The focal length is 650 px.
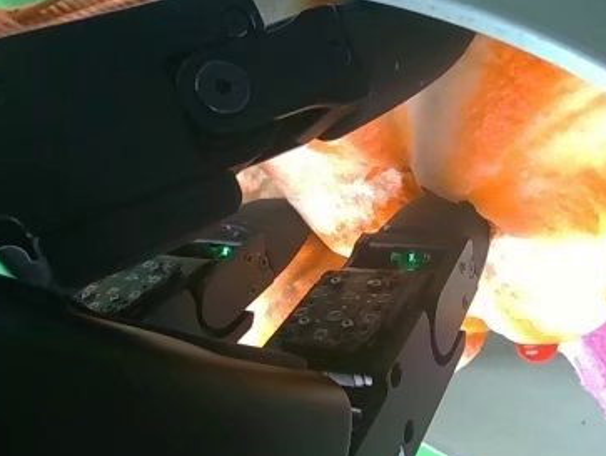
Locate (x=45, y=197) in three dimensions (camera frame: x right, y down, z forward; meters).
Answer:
(-0.026, -0.003, 0.069)

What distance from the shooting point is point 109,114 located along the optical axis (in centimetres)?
7.3

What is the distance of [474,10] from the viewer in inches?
3.27

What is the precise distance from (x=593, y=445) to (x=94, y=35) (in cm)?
20.4

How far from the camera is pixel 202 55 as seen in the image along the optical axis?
79 millimetres

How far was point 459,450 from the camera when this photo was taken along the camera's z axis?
0.23 meters

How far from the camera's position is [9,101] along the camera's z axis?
6.8cm

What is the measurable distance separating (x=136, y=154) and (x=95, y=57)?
0.01 m

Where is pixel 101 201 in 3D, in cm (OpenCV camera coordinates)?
(-2.2, -0.3, 7.2)

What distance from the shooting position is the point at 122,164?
0.07 m

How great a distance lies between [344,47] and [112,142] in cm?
3.5

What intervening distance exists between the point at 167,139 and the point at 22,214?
18 millimetres

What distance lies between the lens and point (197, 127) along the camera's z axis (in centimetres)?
7.8

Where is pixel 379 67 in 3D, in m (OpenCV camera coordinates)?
(0.011, -0.023, 0.094)

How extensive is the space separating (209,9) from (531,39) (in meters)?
0.04

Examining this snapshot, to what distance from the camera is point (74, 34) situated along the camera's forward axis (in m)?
0.07

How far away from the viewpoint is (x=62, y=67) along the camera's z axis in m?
0.07
